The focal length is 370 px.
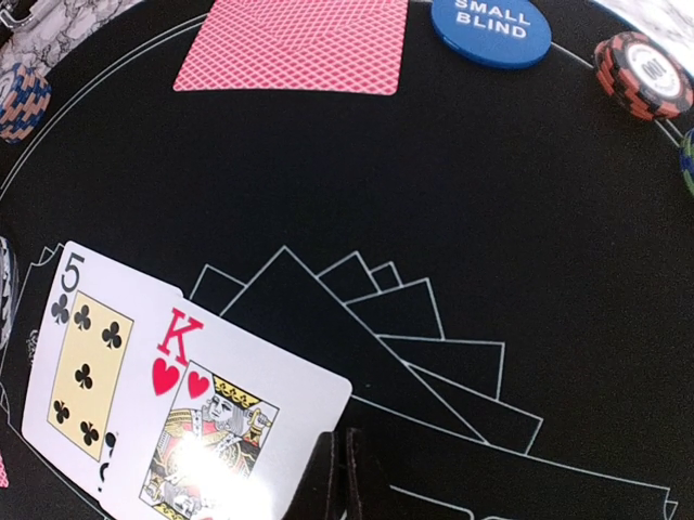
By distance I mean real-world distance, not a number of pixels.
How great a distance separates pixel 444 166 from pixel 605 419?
94 mm

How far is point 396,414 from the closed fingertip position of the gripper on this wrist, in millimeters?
17

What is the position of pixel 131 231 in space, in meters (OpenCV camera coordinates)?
(-0.073, -0.009, 0.118)

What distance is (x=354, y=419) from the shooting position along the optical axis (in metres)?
0.096

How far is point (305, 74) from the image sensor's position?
0.124m

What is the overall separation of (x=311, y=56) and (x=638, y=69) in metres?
0.125

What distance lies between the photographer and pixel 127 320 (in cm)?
11.1

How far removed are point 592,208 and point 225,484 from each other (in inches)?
5.64

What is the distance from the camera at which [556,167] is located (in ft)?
0.343

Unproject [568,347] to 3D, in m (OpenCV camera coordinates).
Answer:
(0.067, 0.026, 0.093)

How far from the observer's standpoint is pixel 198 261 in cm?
11.2

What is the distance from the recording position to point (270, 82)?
4.91 inches

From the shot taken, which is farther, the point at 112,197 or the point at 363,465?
the point at 112,197

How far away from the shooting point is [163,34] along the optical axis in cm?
14.2

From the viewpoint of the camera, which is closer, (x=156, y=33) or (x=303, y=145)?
(x=303, y=145)

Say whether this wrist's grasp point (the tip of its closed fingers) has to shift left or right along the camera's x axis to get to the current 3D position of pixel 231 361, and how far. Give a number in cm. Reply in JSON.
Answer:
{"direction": "left", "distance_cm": 3.2}

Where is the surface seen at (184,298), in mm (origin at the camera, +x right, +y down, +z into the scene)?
(-48, 13, 110)

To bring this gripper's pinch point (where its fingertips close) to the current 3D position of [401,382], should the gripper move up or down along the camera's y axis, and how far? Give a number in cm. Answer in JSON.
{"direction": "up", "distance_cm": 1.8}

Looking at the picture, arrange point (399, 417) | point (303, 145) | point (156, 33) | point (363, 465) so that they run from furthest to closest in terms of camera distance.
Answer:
point (156, 33) > point (303, 145) > point (399, 417) > point (363, 465)

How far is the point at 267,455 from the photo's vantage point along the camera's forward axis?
0.317 ft

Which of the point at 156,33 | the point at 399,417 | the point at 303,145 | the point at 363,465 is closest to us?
the point at 363,465

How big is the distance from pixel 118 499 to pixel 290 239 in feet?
0.366

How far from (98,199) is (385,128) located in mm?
110

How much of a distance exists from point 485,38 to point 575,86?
0.126ft

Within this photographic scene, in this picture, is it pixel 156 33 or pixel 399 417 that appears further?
pixel 156 33

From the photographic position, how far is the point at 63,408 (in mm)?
107

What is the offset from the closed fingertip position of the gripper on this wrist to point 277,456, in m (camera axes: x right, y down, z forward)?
(-0.019, 0.005, 0.003)
